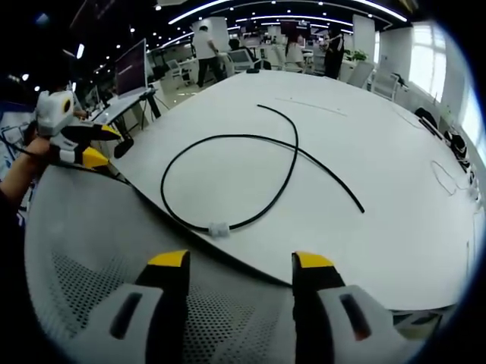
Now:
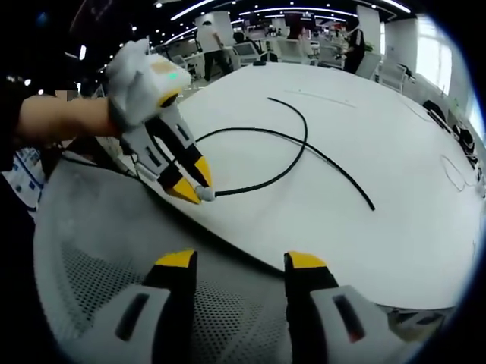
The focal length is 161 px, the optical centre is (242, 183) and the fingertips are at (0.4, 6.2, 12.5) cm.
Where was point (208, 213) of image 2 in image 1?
[200, 219]
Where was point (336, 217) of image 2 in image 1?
[328, 221]
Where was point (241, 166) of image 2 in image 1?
[235, 173]
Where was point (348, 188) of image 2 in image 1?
[339, 192]
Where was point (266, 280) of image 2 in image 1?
[258, 287]
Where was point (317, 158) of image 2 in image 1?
[310, 163]
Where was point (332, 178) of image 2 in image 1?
[324, 183]
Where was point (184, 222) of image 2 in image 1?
[175, 228]
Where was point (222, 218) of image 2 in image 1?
[214, 224]
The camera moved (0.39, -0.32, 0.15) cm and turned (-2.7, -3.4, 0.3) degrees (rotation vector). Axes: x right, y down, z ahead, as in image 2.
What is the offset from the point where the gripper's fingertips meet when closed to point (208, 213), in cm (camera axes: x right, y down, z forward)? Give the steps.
Match in image 1: (200, 219)
Lens distortion: small
Corrected for the turn = (200, 219) rotated by (2.7, 3.4, -0.3) degrees = (211, 211)
Shift in x = 211 - 208 = 3 px, too small to triangulate
Depth ~ 27.8 cm
Right of the camera ~ -6.1 cm
Down from the camera ~ 5.3 cm
Offset = (right, down, depth) - fingertips = (-6.1, 5.3, 27.8) - (0.4, 6.2, 12.5) = (-6.5, -0.9, 15.3) cm
Would the fingertips close on that exact spot? no
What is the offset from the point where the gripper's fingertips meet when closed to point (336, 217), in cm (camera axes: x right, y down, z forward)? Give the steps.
Match in image 1: (328, 221)
Lens distortion: too large to triangulate
Depth ~ 22.7 cm
Right of the camera ~ 15.5 cm
Down from the camera ~ 5.5 cm
Offset = (right, down, depth) - fingertips = (15.5, 5.5, 22.7) - (0.4, 6.2, 12.5) = (15.1, -0.7, 10.2) cm
Would the fingertips close on that exact spot? no
